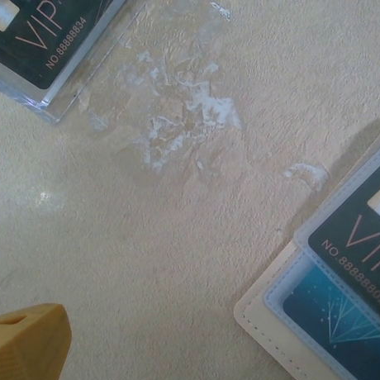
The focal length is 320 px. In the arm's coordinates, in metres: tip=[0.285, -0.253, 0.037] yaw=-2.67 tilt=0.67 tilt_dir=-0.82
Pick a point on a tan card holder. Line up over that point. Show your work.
Tan card holder: pixel (250, 317)
Going straight down, the gripper lands at: (236, 304)
Gap right in the picture: about 0.005 m
Gap up in the picture: about -0.004 m
Picture right, in the arm's axes = (cos(yaw), sin(yaw)) = (cos(-2.67), sin(-2.67)) = (-0.891, -0.454)
Picture up, in the arm's axes = (-sin(yaw), cos(yaw)) = (0.454, -0.891)
Move = gap right * picture right + gap up * picture up = 0.005 * (-0.891, -0.454) + (-0.004) * (0.454, -0.891) = (-0.006, 0.001) m
New position = tip + move = (0.285, -0.253) + (-0.006, 0.001) = (0.279, -0.252) m
Length of the move = sqrt((-0.006)^2 + 0.001^2) = 0.006 m
Already lined up (within 0.02 m)? 0.006 < 0.02, so yes
